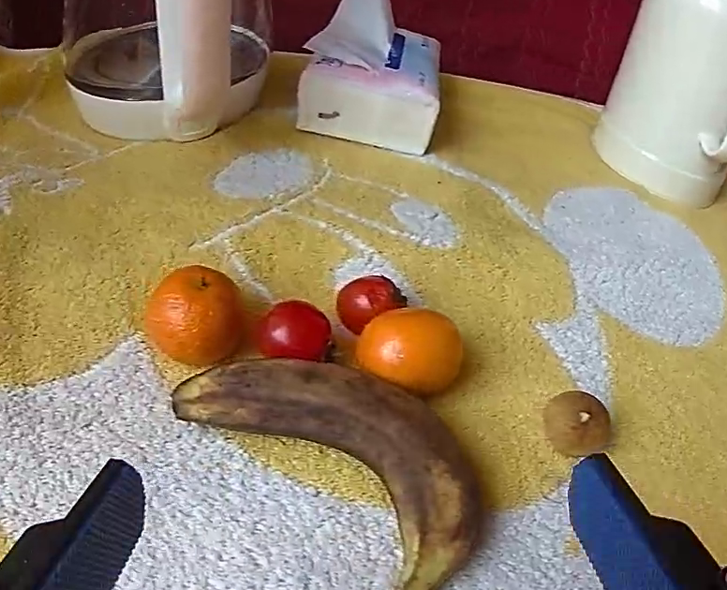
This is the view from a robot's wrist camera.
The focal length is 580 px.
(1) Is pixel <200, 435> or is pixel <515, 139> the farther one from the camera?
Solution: Pixel <515, 139>.
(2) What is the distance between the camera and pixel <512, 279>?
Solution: 11.7in.
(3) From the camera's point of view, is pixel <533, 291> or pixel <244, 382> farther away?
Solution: Pixel <533, 291>.
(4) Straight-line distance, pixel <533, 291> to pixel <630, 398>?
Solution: 3.0in.
